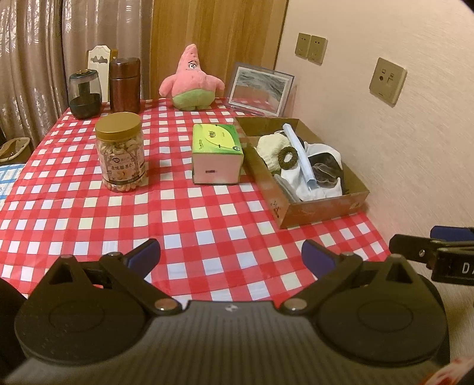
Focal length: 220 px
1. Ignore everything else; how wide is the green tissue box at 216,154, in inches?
Around 3.9 in
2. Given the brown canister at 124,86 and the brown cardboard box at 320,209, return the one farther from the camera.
The brown canister
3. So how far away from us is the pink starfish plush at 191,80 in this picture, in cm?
Around 66.9 cm
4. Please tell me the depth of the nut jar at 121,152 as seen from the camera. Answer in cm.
Around 36.8 cm
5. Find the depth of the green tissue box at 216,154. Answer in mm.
Around 418 mm
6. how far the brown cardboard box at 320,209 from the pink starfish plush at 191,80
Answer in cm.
Around 57.1 cm
